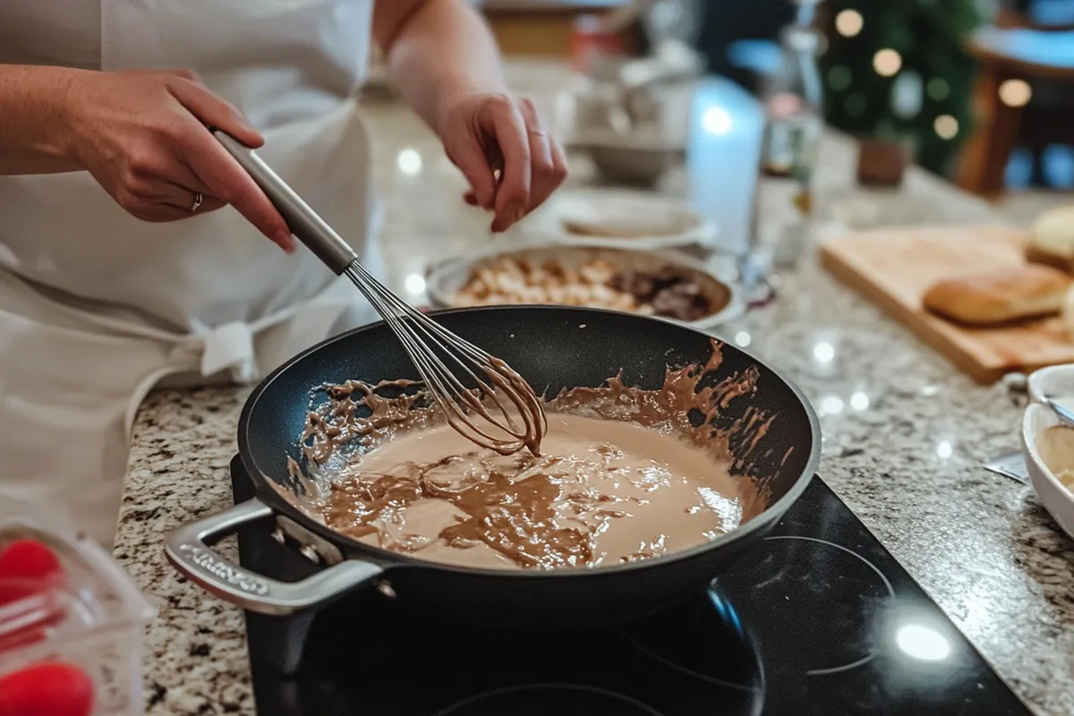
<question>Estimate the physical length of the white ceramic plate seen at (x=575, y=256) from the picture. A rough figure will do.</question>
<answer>About 215 millimeters.</answer>
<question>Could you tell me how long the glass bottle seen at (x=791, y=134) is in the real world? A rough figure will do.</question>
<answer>About 234 millimeters.</answer>
